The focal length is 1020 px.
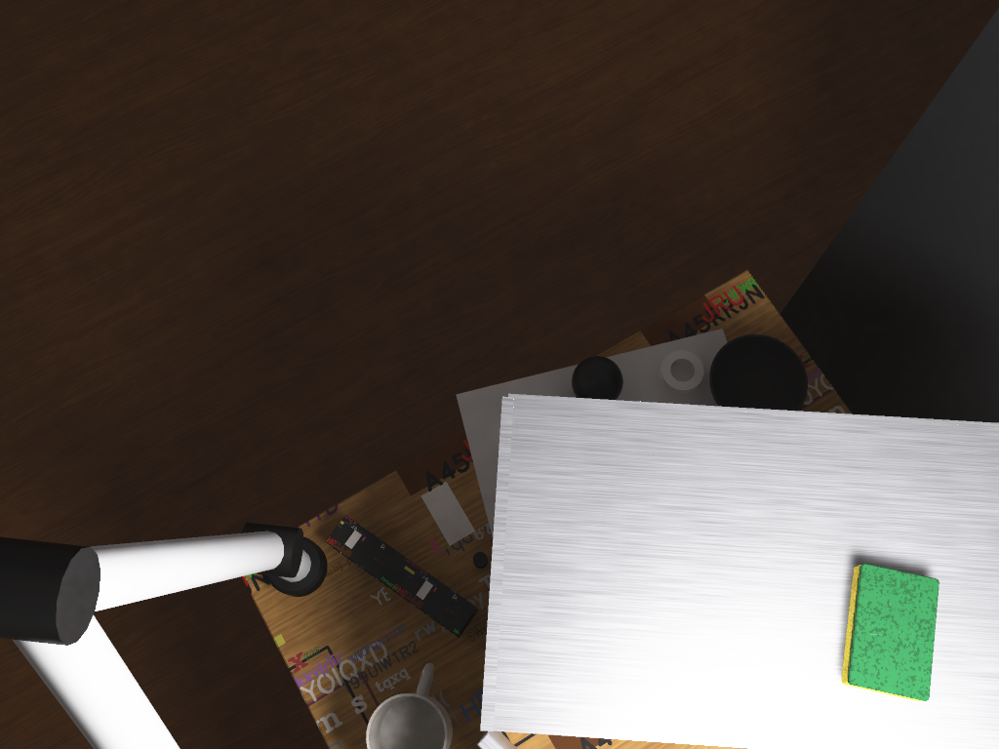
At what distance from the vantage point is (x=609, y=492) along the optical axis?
0.969 metres

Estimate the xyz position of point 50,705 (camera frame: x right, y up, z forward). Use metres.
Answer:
(-0.880, -0.649, 1.988)

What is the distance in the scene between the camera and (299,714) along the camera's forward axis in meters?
1.981

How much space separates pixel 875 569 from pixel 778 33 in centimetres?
185.7

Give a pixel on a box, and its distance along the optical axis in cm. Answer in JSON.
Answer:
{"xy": [402, 575], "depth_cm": 123.4}

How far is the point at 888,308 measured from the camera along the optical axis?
154.1 cm

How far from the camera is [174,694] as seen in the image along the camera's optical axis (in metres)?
1.993

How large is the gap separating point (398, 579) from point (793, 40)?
1.808 m

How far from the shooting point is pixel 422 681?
45.08 inches

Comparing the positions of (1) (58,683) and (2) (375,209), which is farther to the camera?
(2) (375,209)

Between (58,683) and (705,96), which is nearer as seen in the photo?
(58,683)

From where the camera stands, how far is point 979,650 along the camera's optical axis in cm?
92.2

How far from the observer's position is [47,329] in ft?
7.311

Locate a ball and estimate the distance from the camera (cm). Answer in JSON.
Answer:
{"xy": [597, 378], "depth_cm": 128.4}

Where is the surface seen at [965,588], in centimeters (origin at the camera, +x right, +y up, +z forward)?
(43.1, -19.8, 93.9)

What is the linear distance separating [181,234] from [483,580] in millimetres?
1364

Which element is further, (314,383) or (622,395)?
(314,383)

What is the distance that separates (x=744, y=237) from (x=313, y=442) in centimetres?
105.8

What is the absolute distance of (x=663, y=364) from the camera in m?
1.339
